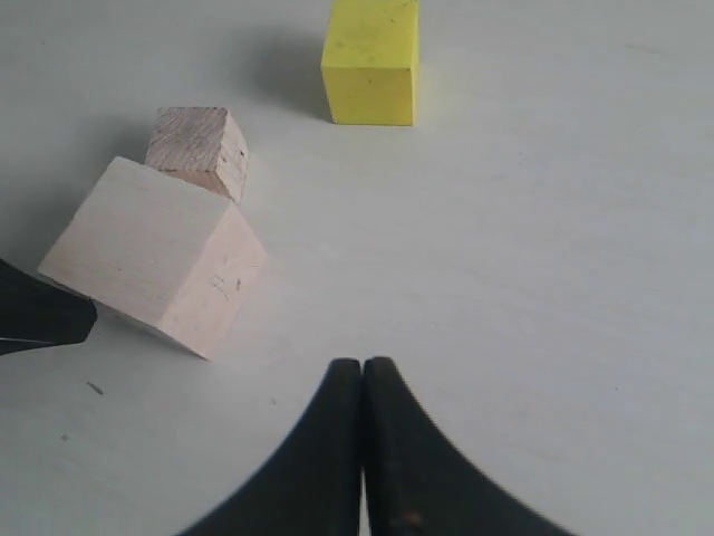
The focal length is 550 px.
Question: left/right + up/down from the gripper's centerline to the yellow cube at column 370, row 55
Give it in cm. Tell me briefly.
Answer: Just 1 centimeter right and 6 centimeters up.

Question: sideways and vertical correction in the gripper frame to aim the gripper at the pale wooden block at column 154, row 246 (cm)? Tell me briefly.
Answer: Shift 11 centimeters left and 3 centimeters down.

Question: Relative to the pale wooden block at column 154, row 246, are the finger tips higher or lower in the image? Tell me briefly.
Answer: The finger tips are lower in the image.

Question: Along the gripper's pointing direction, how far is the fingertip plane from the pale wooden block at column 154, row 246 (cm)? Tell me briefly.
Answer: About 18 centimeters.

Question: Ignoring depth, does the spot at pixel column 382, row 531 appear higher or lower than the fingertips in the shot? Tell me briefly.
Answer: The spot at pixel column 382, row 531 is lower in the shot.

